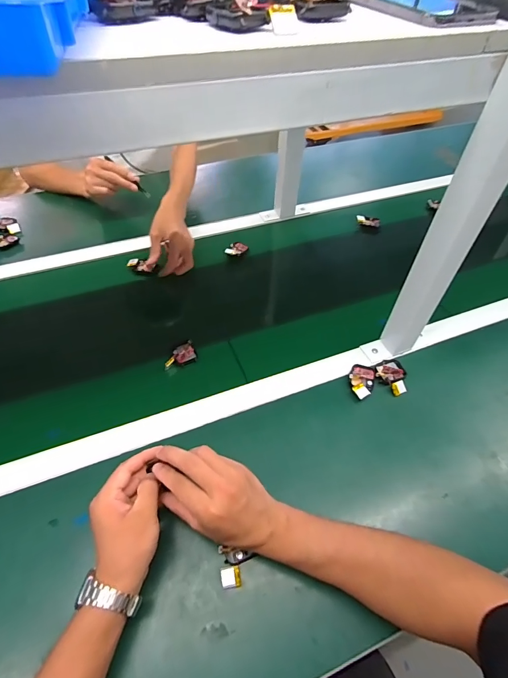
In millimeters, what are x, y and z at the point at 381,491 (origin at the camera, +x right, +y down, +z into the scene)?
(166, 197, 471)

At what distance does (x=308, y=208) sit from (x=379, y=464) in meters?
0.607

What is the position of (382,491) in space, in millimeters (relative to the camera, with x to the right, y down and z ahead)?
(167, 197, 471)

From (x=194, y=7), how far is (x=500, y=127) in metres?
0.292

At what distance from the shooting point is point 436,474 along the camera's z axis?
480 millimetres

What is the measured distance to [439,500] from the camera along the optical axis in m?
0.455

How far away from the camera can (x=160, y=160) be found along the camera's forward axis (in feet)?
3.335

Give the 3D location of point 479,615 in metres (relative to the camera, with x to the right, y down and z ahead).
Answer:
(0.197, 0.240, 0.317)

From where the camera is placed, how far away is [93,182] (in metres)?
0.767

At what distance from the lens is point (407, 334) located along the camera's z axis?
55.4 cm

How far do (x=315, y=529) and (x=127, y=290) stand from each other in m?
0.934

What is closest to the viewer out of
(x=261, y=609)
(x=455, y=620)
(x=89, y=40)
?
(x=89, y=40)

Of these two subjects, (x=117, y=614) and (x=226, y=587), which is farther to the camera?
(x=226, y=587)

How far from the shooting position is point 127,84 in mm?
237

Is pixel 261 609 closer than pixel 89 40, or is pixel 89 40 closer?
pixel 89 40

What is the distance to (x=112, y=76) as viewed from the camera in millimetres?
230

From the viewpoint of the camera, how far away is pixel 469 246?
44.2 centimetres

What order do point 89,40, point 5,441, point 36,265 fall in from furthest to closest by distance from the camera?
point 36,265 → point 5,441 → point 89,40

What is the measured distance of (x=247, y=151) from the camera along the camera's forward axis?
250.1 centimetres

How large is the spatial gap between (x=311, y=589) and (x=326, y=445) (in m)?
0.173

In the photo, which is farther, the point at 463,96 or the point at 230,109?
the point at 463,96

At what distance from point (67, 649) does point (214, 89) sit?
0.462 meters

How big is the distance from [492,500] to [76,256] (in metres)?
0.803
